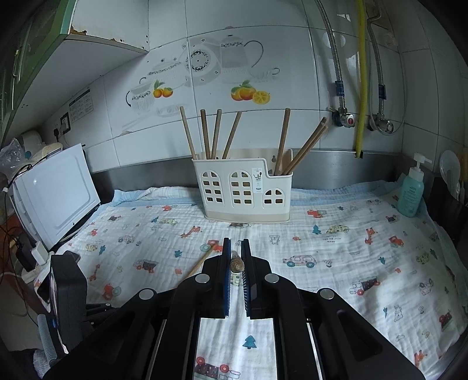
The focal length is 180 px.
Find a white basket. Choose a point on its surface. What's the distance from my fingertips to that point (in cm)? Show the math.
Where the fingertips would meet: at (234, 248), depth ≈ 12.9 cm
White basket: at (237, 194), depth ≈ 35.7 cm
Forward = object depth − fingertip depth = 35.7 − 12.9 = 22.8 cm
Right of the fingertips ≈ 0.8 cm
Down from the fingertips ≈ -4.5 cm
Total distance = √(forward² + right² + down²) = √(22.8² + 0.8² + (-4.5)²) = 23.3 cm
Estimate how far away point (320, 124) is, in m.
0.22
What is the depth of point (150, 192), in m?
0.52
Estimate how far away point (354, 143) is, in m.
0.42
